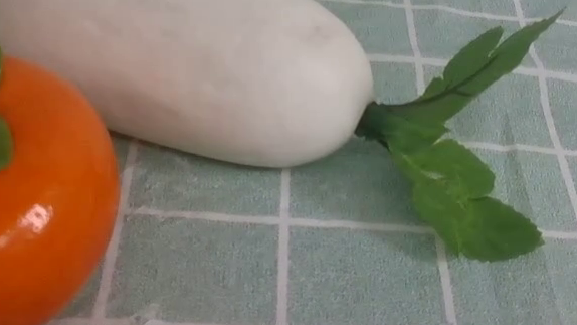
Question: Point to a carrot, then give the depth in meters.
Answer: Not in the image

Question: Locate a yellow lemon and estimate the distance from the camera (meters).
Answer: No yellow lemon in this image

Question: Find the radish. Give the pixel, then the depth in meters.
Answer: (174,48), 0.258 meters

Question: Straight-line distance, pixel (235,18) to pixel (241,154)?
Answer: 0.041 meters

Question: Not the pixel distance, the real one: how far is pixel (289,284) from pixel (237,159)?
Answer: 0.042 meters

